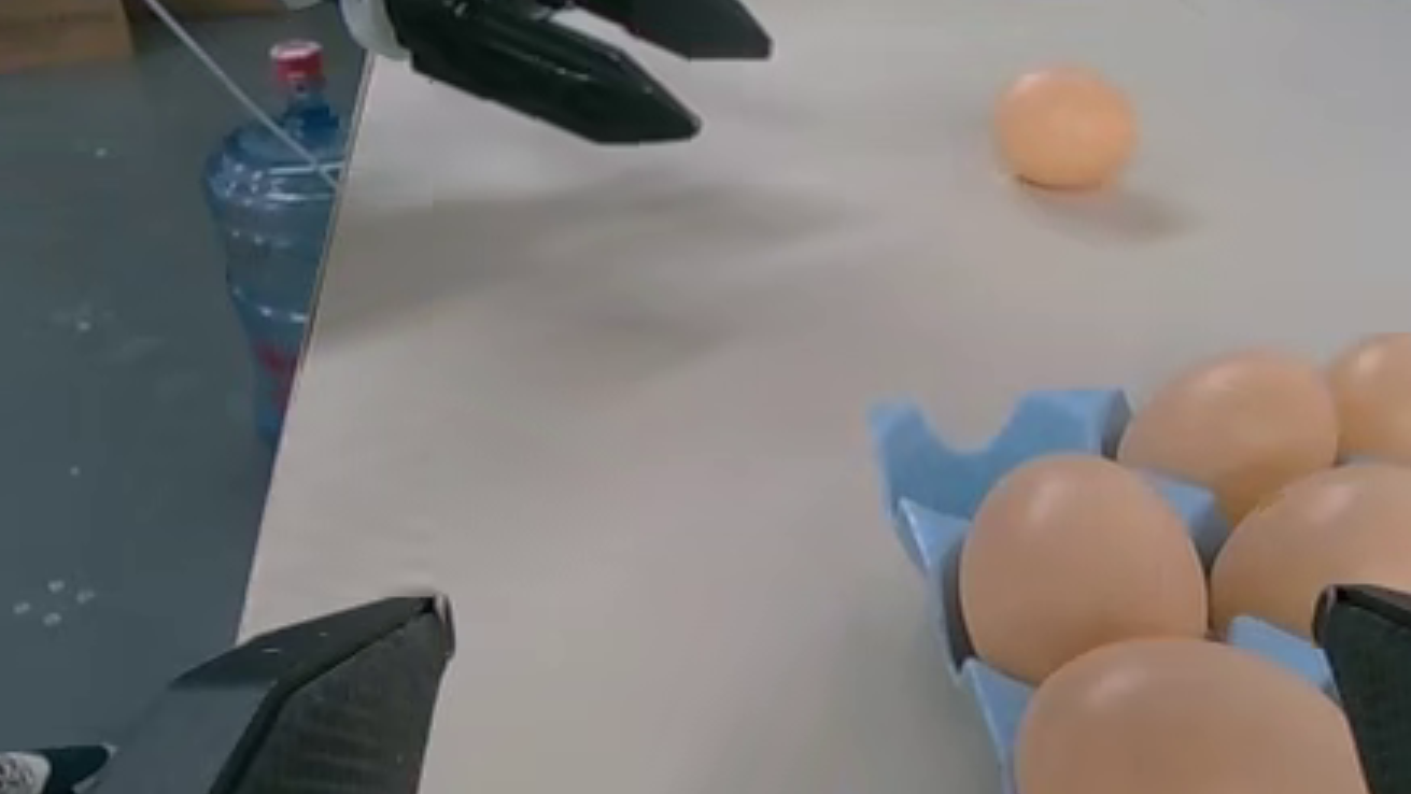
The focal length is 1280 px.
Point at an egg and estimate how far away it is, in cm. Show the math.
Location: (1080, 559)
Endpoints: (961, 593), (1183, 527)
Size in pixels = √((1183 - 961)² + (593 - 527)²) = 232 px
Real size ≈ 4.0 cm
Distance = focal length × real size / size in pixels = 1280 × 4.0 / 232 = 22.1 cm
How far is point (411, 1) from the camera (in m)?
0.353
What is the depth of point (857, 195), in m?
0.435
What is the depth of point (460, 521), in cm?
28.4
